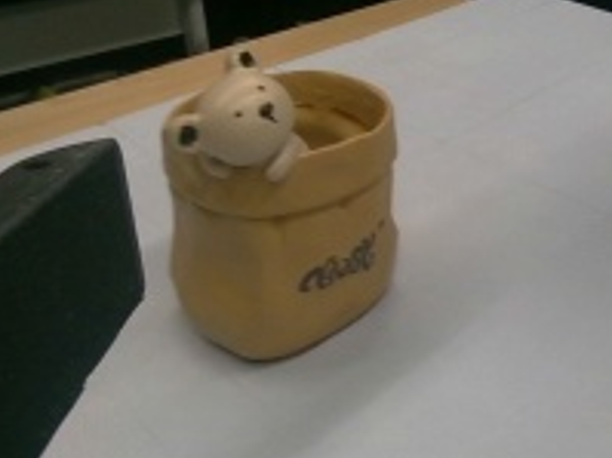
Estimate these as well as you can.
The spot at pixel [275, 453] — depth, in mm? Around 209 mm
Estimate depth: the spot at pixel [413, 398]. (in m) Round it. Around 0.22 m
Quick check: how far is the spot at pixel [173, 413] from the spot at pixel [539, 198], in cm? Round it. Around 19 cm
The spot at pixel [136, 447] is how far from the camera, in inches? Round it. Around 9 in
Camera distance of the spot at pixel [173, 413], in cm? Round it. Around 23 cm
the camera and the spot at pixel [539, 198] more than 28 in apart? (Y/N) N
